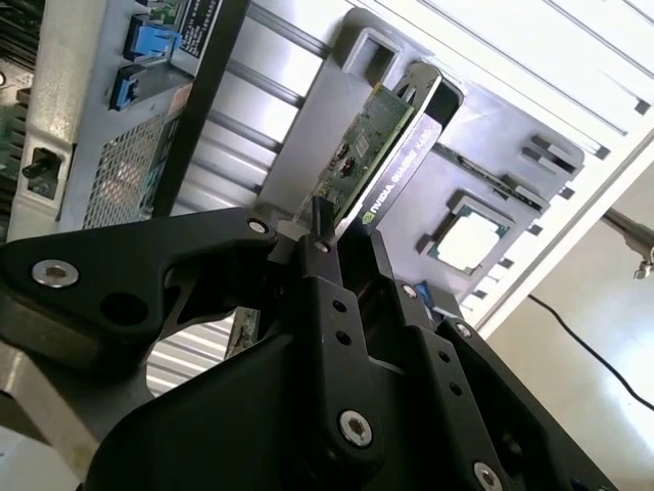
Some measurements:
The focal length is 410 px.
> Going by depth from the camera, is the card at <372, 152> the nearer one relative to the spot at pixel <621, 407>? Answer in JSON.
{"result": true}
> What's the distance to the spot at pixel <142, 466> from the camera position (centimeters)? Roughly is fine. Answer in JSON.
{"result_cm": 5}
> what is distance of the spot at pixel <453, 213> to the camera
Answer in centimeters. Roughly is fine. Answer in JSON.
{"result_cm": 34}
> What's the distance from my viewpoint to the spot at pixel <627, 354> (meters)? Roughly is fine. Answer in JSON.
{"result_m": 1.62}
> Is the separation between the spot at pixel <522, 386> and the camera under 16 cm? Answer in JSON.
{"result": true}
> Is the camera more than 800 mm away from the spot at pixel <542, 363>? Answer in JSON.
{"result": true}
